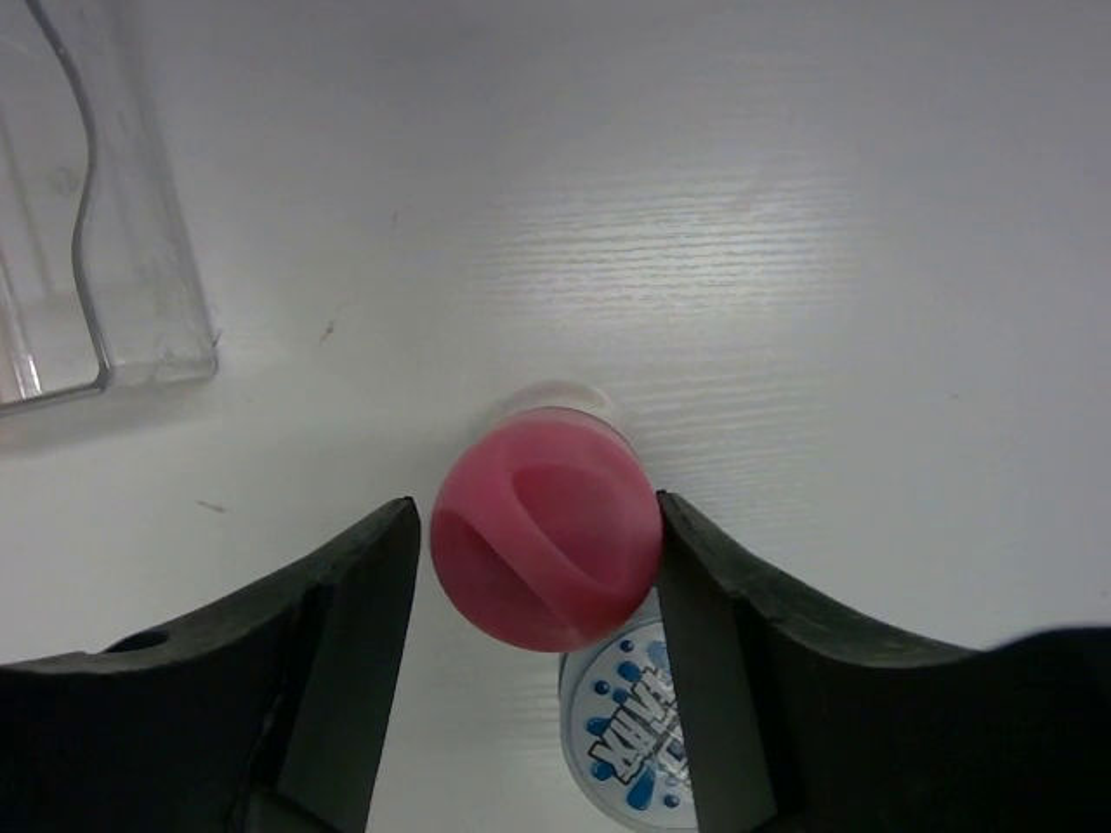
1. What's the minimum gripper opening that fits around the pink stick, in centimeters? Leave out the unit.
4.3
2. Which is closer: the blue-white tub, the pink stick?
pink stick
